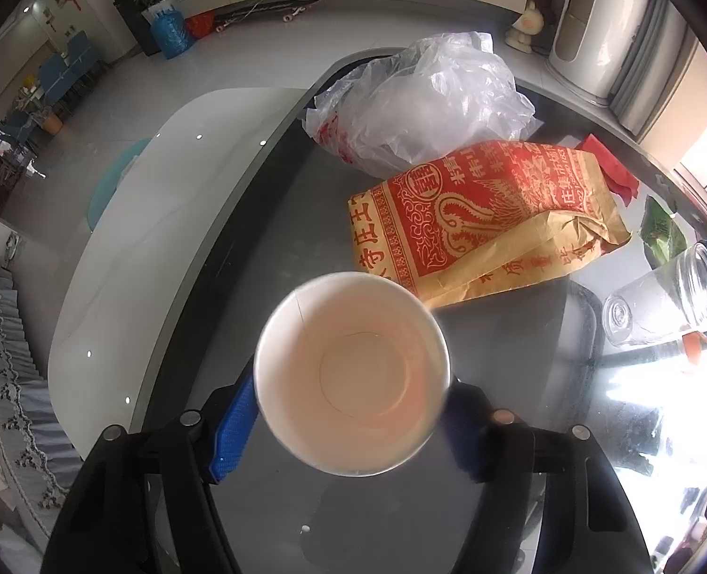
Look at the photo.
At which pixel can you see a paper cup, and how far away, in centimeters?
(351,376), 11 cm
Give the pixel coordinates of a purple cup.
I can't see the purple cup here.
